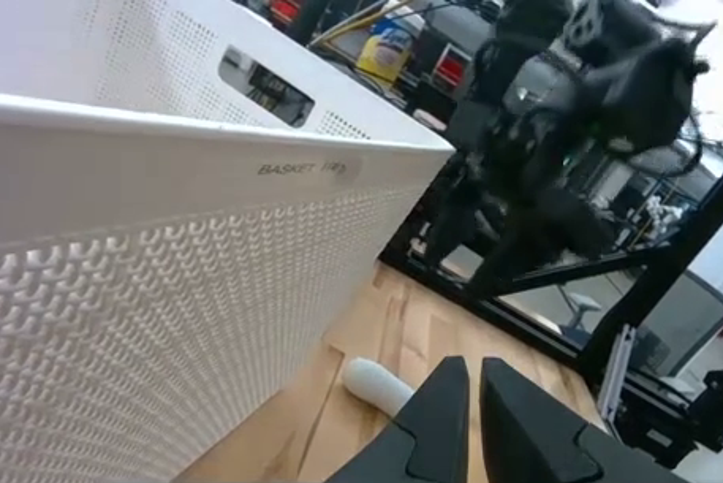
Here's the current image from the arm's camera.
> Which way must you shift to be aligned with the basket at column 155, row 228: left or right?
Going by the photo, left.
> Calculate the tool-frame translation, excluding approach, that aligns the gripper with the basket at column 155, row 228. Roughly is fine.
It's 7 cm left and 3 cm up in the gripper's frame.
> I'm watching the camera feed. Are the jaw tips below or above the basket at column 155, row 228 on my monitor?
In the shot, the jaw tips are below the basket at column 155, row 228.
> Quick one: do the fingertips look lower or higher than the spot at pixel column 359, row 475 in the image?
The fingertips are higher in the image.
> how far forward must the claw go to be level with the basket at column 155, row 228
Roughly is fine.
About 1 cm.
